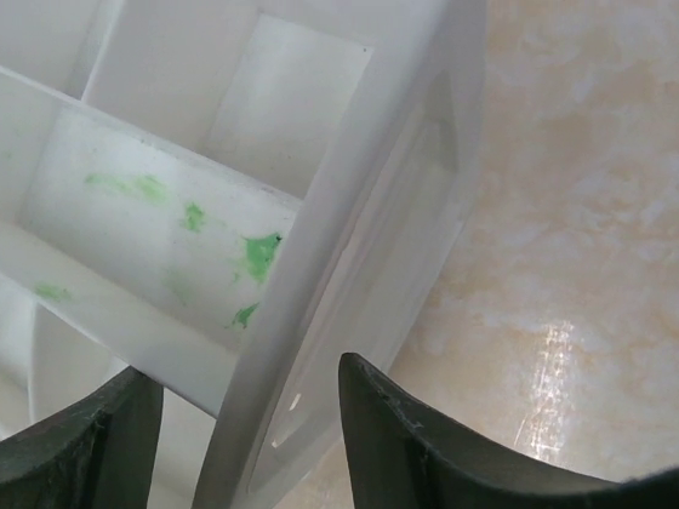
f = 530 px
### the white organizer at (172, 207) less than 20 mm from the end effector fingertips
Yes or no?
No

